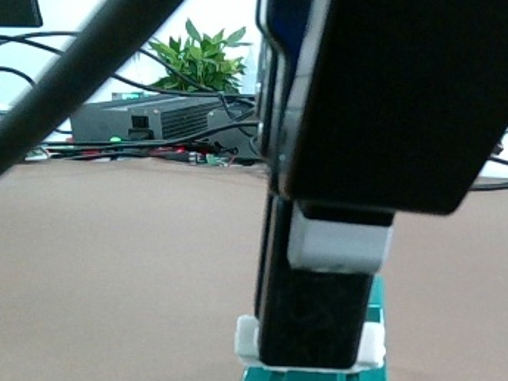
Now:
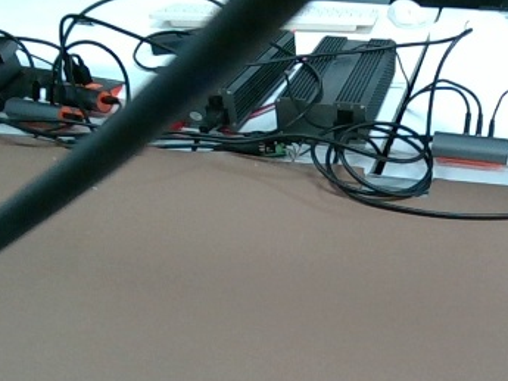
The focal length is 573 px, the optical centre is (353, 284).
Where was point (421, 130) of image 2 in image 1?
hidden
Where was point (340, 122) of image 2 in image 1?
hidden
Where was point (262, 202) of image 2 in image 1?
[193, 185]
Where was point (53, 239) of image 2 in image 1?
out of view
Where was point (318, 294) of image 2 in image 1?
hidden
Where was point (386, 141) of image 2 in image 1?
hidden
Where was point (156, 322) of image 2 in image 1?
[45, 251]
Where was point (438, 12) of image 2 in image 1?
hidden
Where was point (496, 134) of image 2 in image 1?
hidden
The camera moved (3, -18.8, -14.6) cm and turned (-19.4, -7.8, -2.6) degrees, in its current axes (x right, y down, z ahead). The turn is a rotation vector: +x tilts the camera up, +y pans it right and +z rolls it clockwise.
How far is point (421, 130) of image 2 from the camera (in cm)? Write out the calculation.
In image 1: hidden, so can't triangulate
Depth ≈ 78.6 cm
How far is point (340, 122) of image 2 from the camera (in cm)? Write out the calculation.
In image 1: hidden, so can't triangulate
Depth ≈ 72.7 cm
